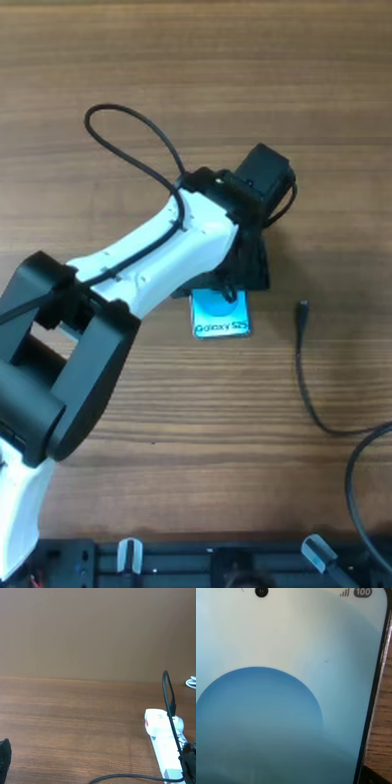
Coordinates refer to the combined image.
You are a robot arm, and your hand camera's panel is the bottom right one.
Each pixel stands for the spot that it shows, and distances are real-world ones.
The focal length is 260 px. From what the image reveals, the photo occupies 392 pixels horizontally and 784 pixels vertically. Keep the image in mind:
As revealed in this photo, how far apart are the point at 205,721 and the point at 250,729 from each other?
0.55 inches

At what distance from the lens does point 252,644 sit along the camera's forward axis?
0.235 feet

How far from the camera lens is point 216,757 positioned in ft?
0.27

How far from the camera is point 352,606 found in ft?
0.23

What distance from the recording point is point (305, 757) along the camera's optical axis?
0.285 feet

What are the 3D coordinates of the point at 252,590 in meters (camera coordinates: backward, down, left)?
(-0.067, -0.025, 0.011)

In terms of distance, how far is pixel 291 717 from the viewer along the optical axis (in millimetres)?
81

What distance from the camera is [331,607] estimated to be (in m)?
0.07

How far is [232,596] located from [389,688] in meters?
0.06

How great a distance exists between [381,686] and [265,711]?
0.133ft

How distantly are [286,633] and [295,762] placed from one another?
43 mm

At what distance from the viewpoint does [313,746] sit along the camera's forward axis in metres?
0.09

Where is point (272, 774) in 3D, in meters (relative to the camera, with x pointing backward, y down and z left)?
(-0.088, 0.030, 0.008)

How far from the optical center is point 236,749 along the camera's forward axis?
0.270 feet

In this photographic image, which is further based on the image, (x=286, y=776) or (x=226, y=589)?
(x=286, y=776)

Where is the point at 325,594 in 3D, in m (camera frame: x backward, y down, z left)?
(-0.070, -0.024, -0.008)

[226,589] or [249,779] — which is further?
[249,779]

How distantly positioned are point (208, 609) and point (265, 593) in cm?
1.6

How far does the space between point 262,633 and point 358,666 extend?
0.095 feet

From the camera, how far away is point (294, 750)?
0.09m
